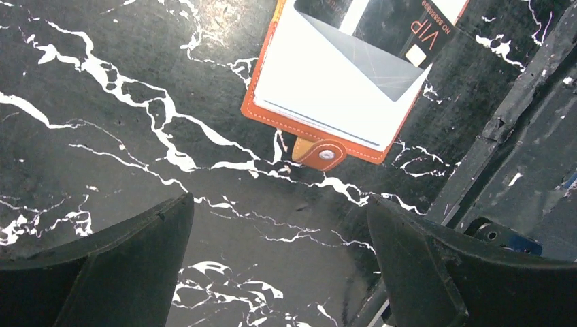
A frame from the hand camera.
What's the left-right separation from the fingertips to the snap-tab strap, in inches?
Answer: right by 0.9
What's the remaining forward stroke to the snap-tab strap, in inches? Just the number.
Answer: 1.4
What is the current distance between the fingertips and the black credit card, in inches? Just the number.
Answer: 4.8
